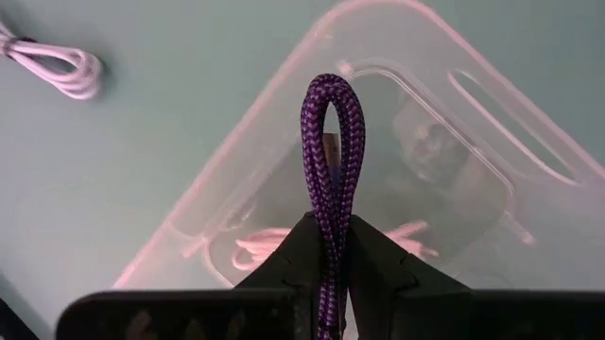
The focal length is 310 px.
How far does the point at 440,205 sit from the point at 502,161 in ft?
0.131

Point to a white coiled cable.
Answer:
(260, 247)

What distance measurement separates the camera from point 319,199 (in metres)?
0.097

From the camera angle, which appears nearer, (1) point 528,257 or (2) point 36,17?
(1) point 528,257

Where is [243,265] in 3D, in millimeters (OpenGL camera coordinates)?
(-44, -66, -216)

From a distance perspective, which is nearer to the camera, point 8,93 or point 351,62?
point 351,62

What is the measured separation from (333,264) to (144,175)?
179mm

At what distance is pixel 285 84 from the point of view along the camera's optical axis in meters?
0.181

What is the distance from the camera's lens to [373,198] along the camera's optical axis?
0.605ft

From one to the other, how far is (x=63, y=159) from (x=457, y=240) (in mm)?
283

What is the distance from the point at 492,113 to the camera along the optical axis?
0.160m

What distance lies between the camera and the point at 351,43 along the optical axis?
0.168 m

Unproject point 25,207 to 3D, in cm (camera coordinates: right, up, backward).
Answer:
(-23.3, -2.9, -25.1)

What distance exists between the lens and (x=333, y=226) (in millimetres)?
94

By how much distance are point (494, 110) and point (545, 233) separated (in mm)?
74

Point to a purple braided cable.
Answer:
[333, 142]

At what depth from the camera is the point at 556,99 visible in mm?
152

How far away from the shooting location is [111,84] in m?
0.208

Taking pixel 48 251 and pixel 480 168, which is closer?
pixel 480 168
